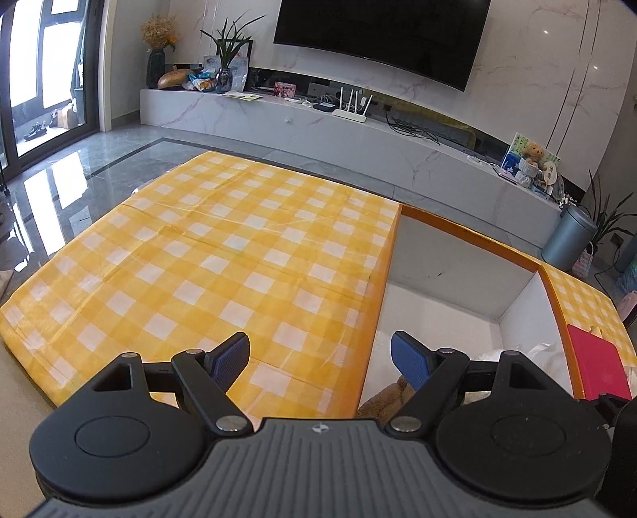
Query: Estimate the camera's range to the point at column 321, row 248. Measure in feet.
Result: 1.4
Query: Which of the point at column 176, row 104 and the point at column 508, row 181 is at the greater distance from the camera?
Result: point at column 176, row 104
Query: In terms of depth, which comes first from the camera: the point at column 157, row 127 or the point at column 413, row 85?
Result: point at column 413, row 85
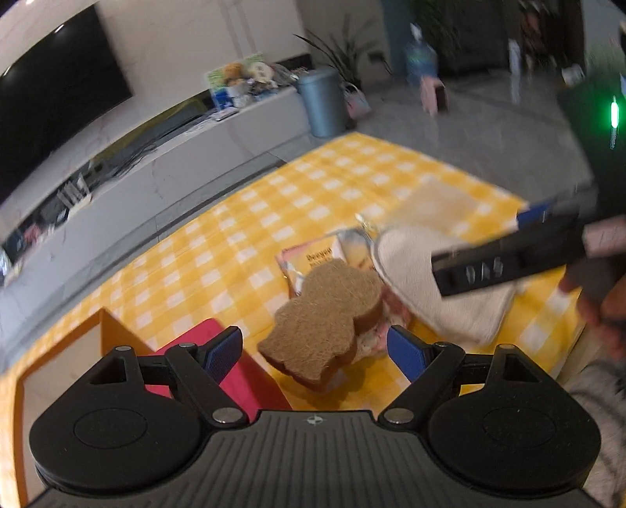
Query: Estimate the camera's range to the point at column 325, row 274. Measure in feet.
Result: 0.8
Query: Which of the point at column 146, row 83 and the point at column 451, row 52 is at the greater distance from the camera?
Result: point at column 451, row 52
